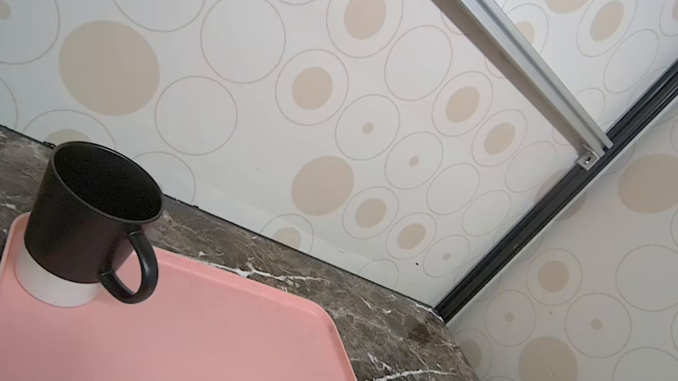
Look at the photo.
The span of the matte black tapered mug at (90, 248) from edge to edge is 0.090 m.
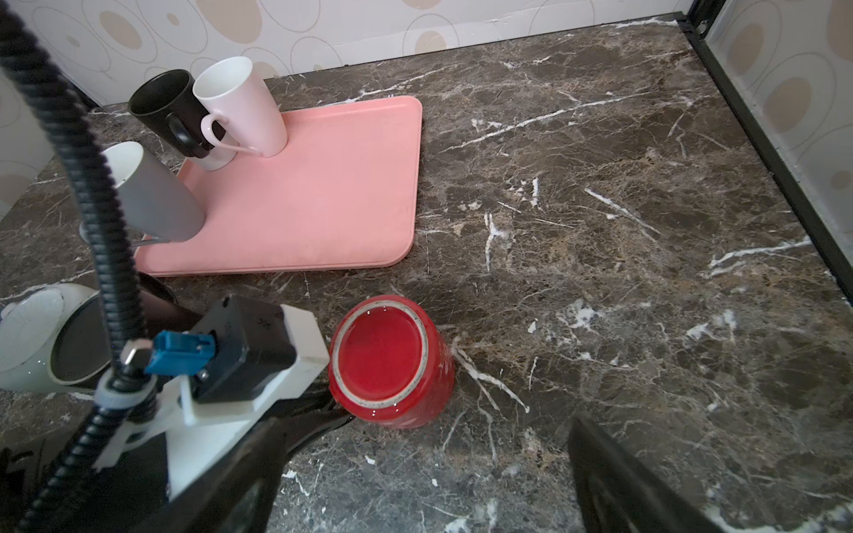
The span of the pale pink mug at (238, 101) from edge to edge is 0.097 m.
